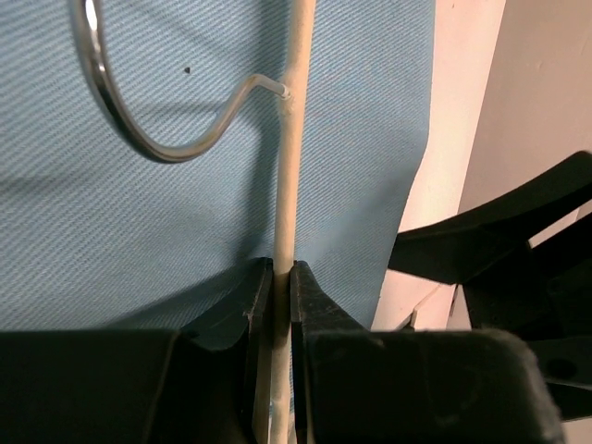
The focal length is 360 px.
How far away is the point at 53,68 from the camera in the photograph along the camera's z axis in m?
0.08

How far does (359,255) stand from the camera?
17.8 centimetres

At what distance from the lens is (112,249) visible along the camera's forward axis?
10.1cm

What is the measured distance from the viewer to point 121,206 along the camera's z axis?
0.325 feet

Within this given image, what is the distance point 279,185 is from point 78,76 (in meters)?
0.07

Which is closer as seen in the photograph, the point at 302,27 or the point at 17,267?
the point at 17,267

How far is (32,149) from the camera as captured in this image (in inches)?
3.18

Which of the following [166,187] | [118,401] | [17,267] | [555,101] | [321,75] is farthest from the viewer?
[555,101]

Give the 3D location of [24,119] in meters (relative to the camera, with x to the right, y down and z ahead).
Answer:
(-0.060, -0.024, 0.078)

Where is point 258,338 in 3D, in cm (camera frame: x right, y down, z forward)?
(-0.9, 2.4, 7.9)

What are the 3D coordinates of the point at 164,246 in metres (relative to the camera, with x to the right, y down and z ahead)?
(-0.041, 0.006, 0.111)

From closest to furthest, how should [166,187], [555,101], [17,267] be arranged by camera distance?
[17,267] < [166,187] < [555,101]

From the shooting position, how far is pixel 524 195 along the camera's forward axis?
0.597 feet

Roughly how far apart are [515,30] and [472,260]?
435mm

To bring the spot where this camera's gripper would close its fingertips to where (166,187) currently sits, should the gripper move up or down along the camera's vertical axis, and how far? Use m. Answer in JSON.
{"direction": "up", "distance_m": 0.028}

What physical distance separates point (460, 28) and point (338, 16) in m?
0.25

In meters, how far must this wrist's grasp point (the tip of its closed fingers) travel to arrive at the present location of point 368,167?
0.06

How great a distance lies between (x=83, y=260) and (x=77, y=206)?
15mm

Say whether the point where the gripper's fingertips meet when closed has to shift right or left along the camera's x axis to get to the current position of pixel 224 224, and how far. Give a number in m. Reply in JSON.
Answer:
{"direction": "left", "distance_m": 0.020}

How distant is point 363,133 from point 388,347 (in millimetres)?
135

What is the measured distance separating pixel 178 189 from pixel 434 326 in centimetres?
51.8

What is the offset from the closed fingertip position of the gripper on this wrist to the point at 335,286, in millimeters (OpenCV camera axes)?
(23, 12, 22)

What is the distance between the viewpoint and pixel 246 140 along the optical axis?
0.12 m

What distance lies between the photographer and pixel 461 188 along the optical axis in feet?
1.56

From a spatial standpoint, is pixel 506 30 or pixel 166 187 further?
pixel 506 30

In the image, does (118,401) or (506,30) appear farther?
(506,30)

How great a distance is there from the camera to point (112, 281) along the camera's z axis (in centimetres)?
10.4
